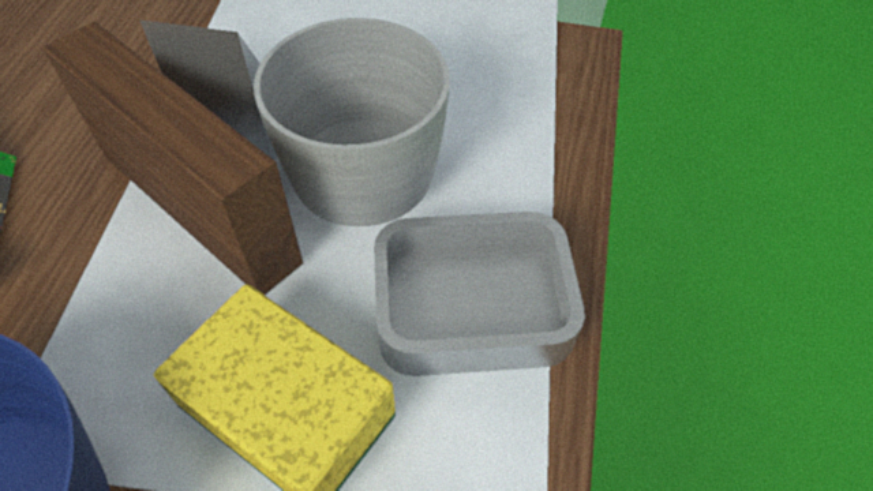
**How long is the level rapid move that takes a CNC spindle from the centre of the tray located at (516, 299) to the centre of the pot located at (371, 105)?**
4.9 inches

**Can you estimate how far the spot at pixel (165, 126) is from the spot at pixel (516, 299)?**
8.3 inches

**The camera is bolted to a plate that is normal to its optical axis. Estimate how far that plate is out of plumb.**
55°

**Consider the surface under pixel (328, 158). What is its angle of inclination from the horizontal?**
88°

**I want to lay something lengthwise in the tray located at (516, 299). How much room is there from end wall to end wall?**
3.8 inches

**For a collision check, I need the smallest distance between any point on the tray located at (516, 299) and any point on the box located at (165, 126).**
1.8 inches

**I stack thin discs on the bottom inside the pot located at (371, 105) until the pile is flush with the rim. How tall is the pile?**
3.0 inches

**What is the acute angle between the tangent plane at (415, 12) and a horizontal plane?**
0°

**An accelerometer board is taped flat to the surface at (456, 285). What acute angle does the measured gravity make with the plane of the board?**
90°

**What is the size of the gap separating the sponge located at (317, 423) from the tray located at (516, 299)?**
0.7 inches

